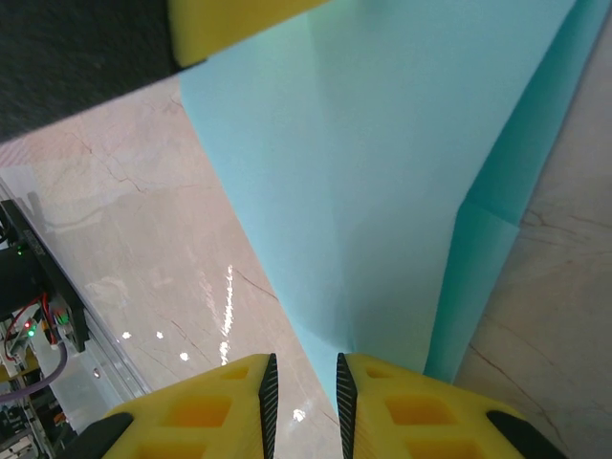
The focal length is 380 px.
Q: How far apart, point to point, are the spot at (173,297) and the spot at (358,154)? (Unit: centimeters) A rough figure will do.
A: 13
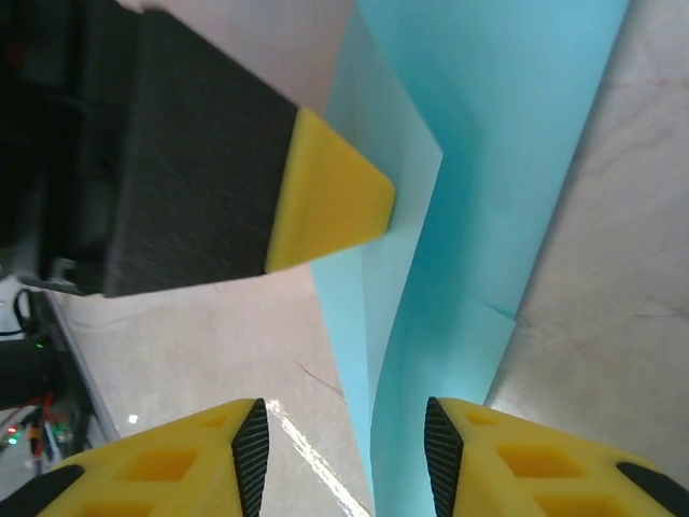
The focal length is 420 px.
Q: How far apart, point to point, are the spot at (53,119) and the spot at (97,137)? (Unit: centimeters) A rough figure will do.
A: 1
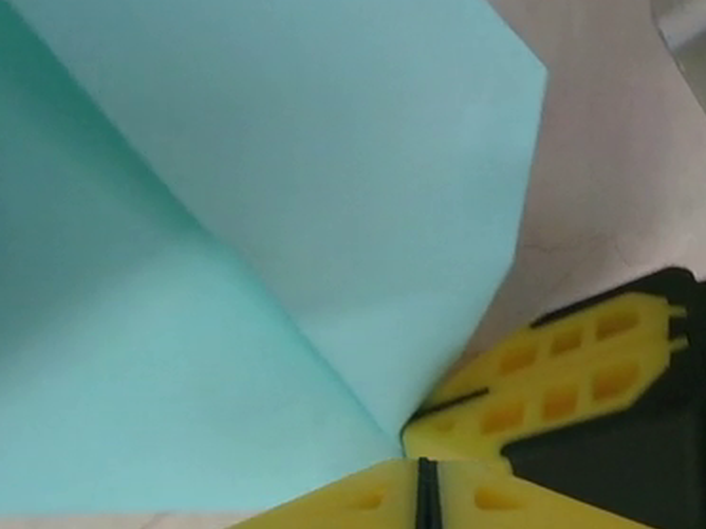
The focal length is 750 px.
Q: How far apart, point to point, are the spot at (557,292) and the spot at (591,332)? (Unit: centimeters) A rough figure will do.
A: 4
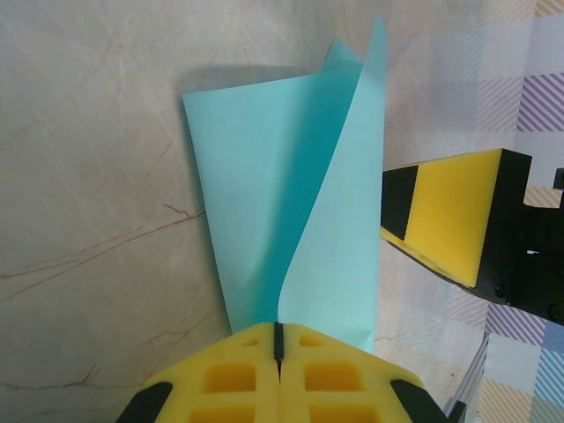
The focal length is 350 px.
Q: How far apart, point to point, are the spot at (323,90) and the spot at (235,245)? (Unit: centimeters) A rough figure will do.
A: 5
